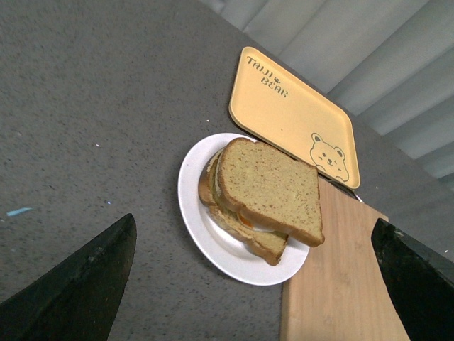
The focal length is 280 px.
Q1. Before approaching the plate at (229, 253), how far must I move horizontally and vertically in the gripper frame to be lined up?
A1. You'd move 0.3 inches to the left and 6.5 inches down.

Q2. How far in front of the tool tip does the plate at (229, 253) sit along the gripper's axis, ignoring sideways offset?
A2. The plate at (229, 253): 5.8 inches.

